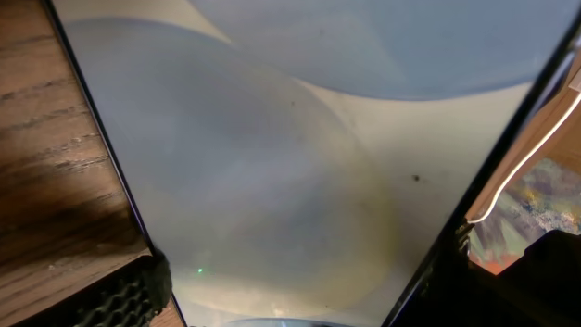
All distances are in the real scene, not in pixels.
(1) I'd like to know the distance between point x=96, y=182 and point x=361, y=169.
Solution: 6.7 cm
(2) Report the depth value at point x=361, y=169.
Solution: 7.7 cm
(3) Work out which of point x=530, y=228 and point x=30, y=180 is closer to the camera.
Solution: Point x=30, y=180
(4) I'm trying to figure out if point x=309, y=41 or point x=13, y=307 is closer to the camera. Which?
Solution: Point x=309, y=41
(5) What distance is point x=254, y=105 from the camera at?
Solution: 6.6 cm
